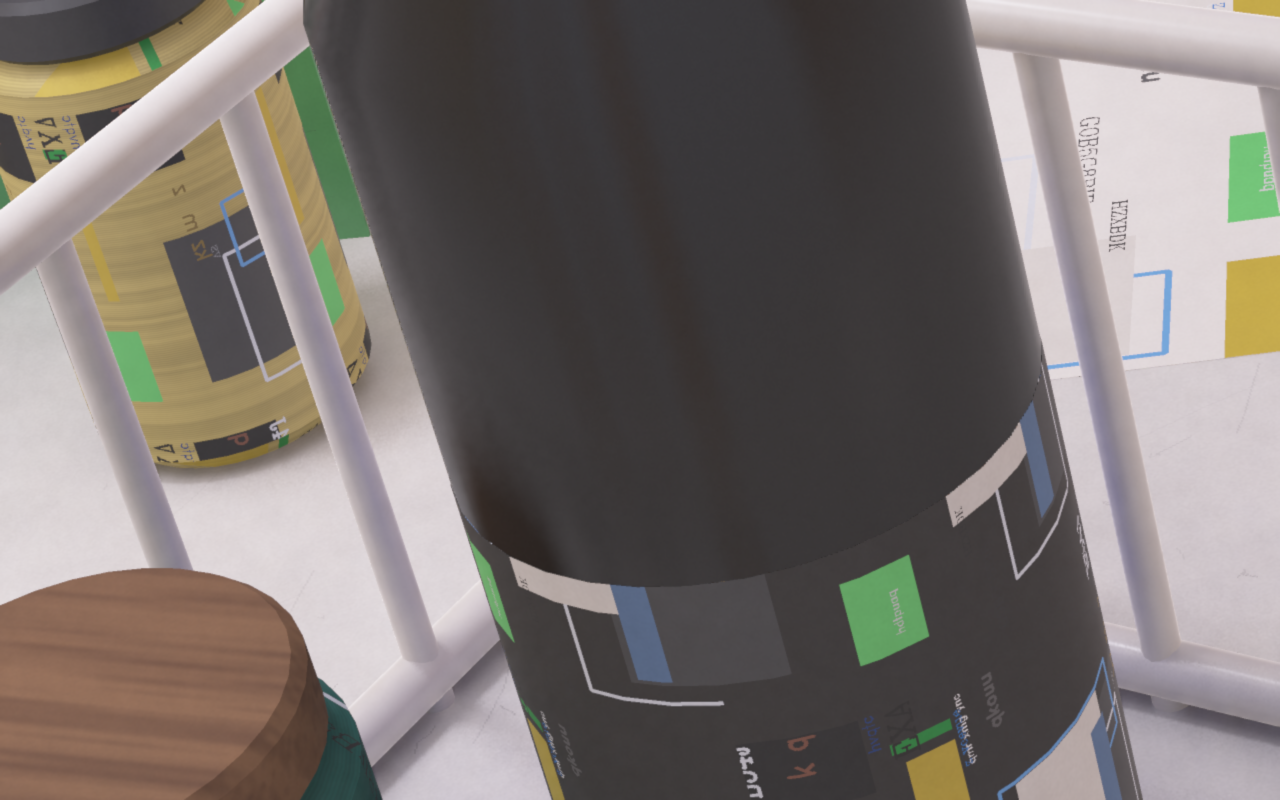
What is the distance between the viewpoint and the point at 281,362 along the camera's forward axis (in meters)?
0.898

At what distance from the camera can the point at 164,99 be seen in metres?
0.728

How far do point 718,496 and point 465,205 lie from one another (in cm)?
5.3

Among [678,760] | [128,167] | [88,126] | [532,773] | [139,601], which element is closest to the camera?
[678,760]

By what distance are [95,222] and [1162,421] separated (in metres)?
0.229

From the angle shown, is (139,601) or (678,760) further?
(139,601)

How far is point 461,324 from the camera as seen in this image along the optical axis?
552mm

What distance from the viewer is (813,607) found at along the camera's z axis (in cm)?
56.3

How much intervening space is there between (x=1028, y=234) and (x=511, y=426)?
1.220 feet

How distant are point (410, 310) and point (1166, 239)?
366mm

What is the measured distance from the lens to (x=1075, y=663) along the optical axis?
599 millimetres

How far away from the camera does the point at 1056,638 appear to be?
0.592 meters

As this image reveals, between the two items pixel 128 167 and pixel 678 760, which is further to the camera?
pixel 128 167

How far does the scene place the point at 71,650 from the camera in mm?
617

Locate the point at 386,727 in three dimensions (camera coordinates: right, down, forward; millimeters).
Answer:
(-49, 64, 801)

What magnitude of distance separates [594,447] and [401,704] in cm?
26.1

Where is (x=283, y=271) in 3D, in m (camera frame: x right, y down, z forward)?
(-0.066, -0.024, 0.761)

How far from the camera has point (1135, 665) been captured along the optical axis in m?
0.759

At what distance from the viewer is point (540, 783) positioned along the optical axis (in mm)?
790

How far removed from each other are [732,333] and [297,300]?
23.8 cm

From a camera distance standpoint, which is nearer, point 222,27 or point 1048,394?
point 1048,394

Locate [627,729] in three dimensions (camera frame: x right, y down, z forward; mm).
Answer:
(-2, 47, 583)

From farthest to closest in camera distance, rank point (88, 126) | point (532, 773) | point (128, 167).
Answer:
1. point (88, 126)
2. point (532, 773)
3. point (128, 167)
